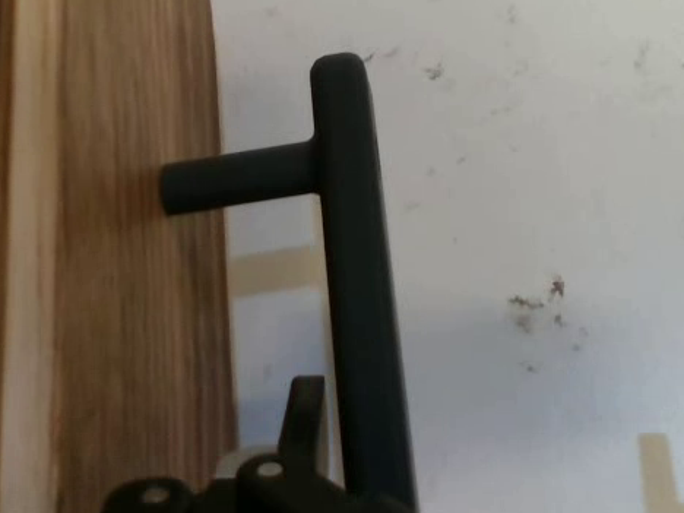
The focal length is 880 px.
The handle bar at <352, 259> has a depth from the camera of 20.4 cm.
Measured in 3D, the distance from the handle bar at <352, 259> to the spot at pixel <285, 129> is 10.9 cm.
By my estimate, the spot at pixel <268, 458> is 13.4 cm from the camera.
Taking depth into account, the spot at pixel <453, 32> and the spot at pixel <127, 347> are 16.7 cm apart.
The spot at pixel <104, 490> has a depth from the camera of 17.1 cm.
With the spot at pixel <127, 347> set to zero depth, the spot at pixel <453, 32> sits at 10.8 cm.
Of the spot at pixel <119, 317> and the spot at pixel <285, 129>, the shallower in depth is the spot at pixel <119, 317>.
The estimated depth of the spot at pixel <597, 502> from the camera is 24.3 cm.
